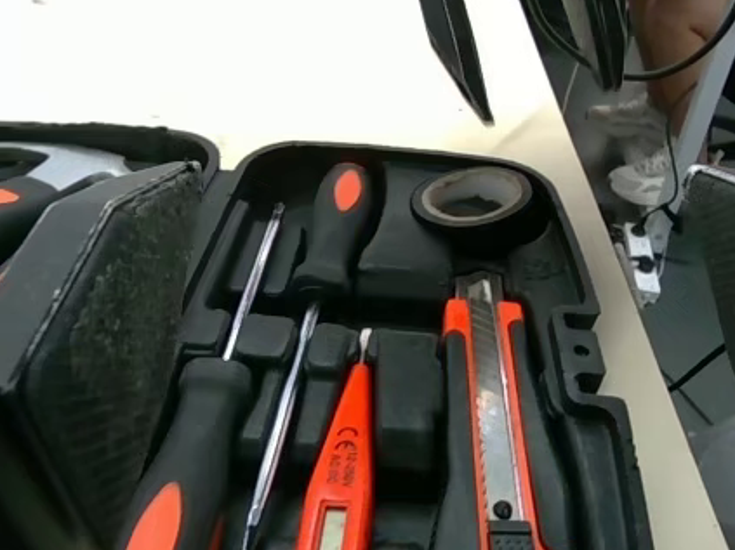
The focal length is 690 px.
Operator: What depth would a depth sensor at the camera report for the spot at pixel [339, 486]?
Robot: Close to 7.5 in.
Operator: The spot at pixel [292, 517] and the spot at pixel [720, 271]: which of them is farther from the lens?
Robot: That would be the spot at pixel [292, 517].
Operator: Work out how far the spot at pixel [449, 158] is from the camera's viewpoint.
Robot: 12.5 in or so.
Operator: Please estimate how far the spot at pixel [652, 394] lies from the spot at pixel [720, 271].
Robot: Around 7.3 in, point to point.
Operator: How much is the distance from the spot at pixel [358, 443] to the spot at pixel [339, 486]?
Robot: Straight line: 0.6 in.
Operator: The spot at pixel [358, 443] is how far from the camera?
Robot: The camera is 8.0 in from the spot at pixel [358, 443].
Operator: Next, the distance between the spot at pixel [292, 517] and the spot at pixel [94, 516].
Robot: roughly 5.1 in
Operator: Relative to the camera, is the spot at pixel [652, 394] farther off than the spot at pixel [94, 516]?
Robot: Yes.
